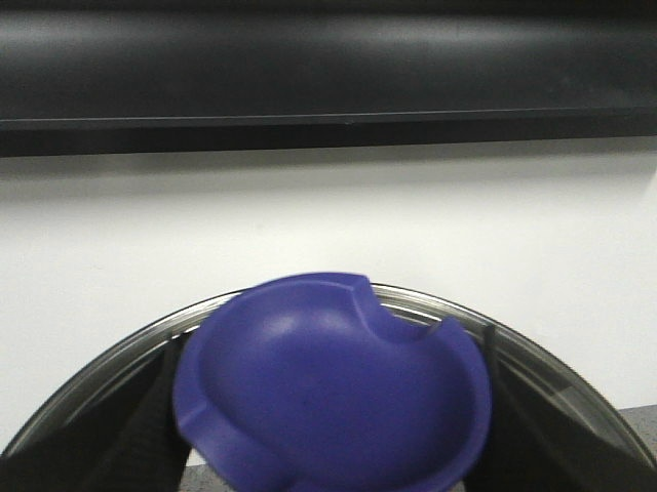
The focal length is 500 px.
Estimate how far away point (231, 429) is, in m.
0.088
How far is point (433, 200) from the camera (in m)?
0.434
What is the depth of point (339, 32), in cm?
34.6
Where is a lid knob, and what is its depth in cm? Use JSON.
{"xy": [329, 395], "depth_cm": 10.3}
